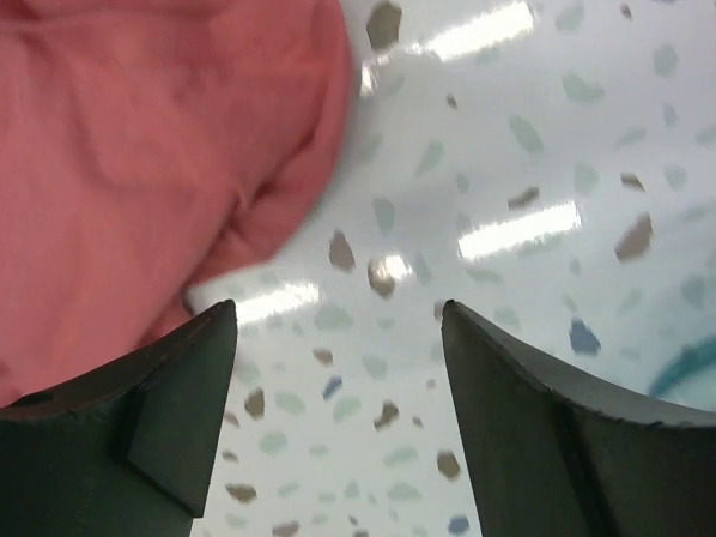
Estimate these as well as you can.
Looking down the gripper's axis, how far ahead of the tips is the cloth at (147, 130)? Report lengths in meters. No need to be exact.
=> Approx. 0.10 meters.
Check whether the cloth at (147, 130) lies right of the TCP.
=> No.
